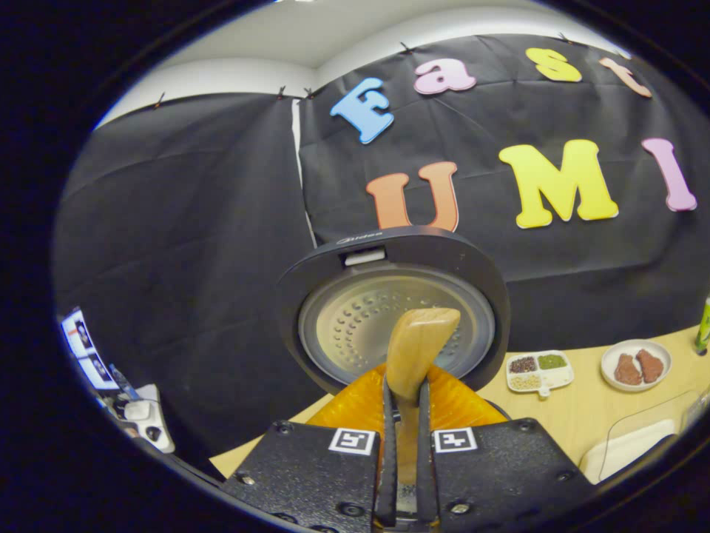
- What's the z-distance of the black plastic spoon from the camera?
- I can't spot any black plastic spoon.
- Report the depth value at the spot at pixel (255, 297).
- Roughly 0.773m.
- How far does the spot at pixel (242, 215) sit from the wooden spoon at (418, 340)?
- Roughly 0.839m in a straight line.
